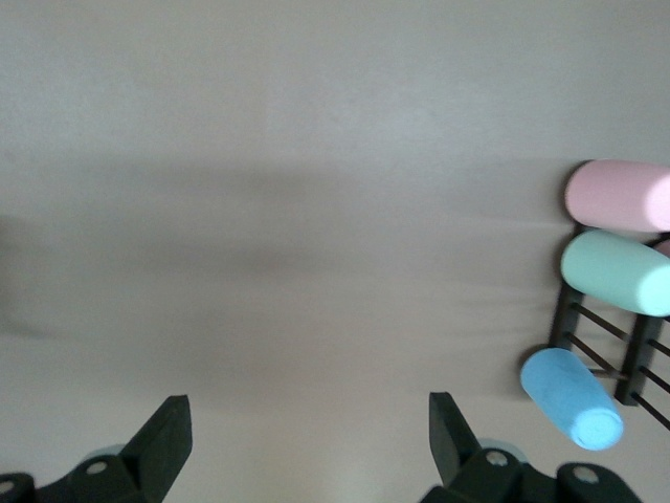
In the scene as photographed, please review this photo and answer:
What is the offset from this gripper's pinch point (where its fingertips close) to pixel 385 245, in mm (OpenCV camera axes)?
(70, -69, 333)

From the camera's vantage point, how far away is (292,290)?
0.514 metres

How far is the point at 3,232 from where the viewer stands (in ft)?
1.647

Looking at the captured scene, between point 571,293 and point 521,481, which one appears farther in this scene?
point 571,293

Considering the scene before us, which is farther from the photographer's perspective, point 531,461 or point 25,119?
point 531,461

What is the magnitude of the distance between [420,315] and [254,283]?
215 mm

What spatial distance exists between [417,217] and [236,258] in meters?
0.228

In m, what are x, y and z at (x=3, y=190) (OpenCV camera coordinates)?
(-0.407, -0.077, 0.489)

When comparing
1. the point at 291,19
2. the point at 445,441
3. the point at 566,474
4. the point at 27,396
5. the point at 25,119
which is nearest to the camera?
the point at 566,474

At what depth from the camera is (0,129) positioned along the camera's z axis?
1.548 feet

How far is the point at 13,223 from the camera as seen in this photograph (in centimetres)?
49.9

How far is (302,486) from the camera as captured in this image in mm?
588

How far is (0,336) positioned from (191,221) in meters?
0.313

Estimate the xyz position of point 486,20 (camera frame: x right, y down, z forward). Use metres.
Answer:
(0.161, -0.251, 0.434)

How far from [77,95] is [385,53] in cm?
35.4

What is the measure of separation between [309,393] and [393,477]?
0.595 feet

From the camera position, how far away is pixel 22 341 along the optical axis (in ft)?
1.766

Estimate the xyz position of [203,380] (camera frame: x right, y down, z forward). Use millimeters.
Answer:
(-182, 173, 548)

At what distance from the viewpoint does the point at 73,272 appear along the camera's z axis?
0.513m

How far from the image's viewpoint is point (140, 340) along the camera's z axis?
1.753ft

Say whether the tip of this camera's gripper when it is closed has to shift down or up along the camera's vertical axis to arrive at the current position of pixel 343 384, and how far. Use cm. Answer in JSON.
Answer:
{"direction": "down", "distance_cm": 11.6}

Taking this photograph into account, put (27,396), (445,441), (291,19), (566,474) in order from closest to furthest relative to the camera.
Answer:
(566,474) < (445,441) < (291,19) < (27,396)

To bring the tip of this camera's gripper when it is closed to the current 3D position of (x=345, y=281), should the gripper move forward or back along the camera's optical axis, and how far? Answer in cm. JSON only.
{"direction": "forward", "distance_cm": 34.6}

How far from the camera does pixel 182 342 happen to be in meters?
0.534

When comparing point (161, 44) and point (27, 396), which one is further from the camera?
point (27, 396)

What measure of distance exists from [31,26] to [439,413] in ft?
1.874

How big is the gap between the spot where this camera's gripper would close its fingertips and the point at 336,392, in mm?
406
